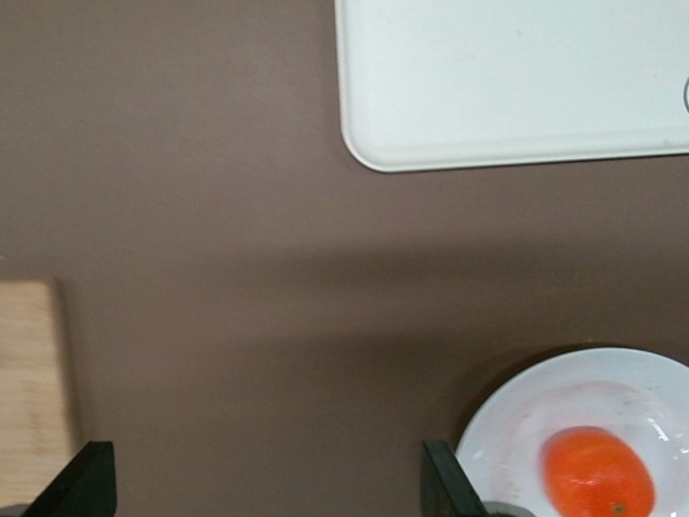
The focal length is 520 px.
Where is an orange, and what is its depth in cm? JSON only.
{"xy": [599, 488], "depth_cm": 37.6}
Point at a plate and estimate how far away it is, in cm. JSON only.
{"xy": [641, 397], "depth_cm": 39.9}
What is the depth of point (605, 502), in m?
0.375
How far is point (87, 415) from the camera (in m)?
0.447
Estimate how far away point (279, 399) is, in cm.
43.3
